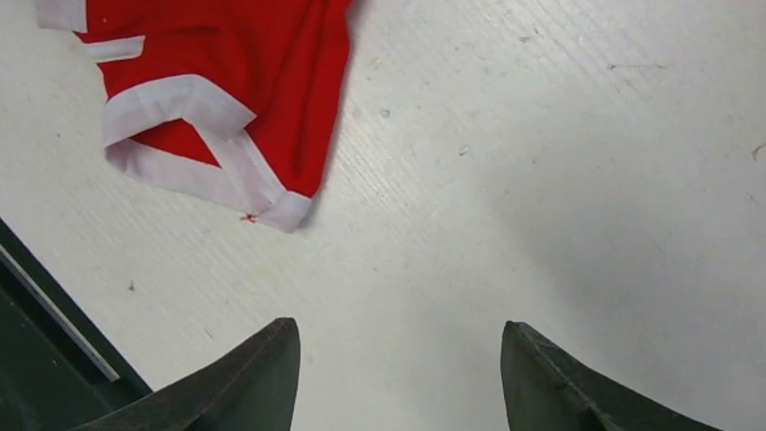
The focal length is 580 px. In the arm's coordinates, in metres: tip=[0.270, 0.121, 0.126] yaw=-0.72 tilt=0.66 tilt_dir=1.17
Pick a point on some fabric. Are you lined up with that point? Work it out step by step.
Fabric: pixel (208, 25)
Spot straight below the gripper: (463, 241)
Gap right in the image ≈ -0.114 m
Gap up in the image ≈ 0.093 m
Image right, in the arm's axes = (cos(yaw), sin(yaw)) = (cos(-0.72), sin(-0.72)) = (0.752, -0.659)
Image up, in the arm's axes = (-sin(yaw), cos(yaw)) = (0.659, 0.752)
Move = gap right · image right + gap up · image up = -0.114 · (0.752, -0.659) + 0.093 · (0.659, 0.752) = (-0.024, 0.145) m
Goal = tip + move = (0.270, 0.121) + (-0.024, 0.145) = (0.246, 0.266) m
Distance to move = √((-0.024)² + 0.145²) = 0.147 m
Lined up (within 0.02 m)? 0.147 ≥ 0.02, so no
